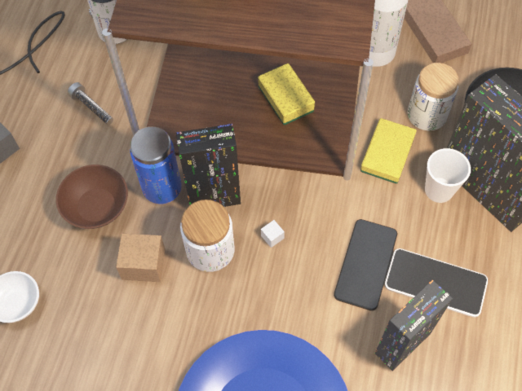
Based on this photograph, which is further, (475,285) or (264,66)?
(264,66)

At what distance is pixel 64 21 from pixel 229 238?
1.966ft

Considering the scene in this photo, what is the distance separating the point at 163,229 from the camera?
1.26 meters

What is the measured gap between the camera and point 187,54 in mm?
1415

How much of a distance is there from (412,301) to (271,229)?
290 millimetres

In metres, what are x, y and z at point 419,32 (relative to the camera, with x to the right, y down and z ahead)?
(0.294, -0.301, 1.420)

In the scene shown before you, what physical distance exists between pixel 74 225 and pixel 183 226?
203mm

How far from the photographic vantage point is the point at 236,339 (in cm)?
116.1

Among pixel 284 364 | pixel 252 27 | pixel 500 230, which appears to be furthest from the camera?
pixel 500 230

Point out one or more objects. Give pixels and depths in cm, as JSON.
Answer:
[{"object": "bowl", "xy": [17, 296], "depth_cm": 121.0}, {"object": "bolt", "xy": [81, 95], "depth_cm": 136.3}]

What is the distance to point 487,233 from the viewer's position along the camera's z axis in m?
1.25

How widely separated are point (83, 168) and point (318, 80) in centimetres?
44.5

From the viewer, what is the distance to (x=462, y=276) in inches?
47.74

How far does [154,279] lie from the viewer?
1214mm

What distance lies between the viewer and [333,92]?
137.3cm

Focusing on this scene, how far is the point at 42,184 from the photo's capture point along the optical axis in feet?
4.28

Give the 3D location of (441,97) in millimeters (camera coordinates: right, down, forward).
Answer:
(295, -161, 1253)

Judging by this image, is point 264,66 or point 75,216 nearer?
point 75,216
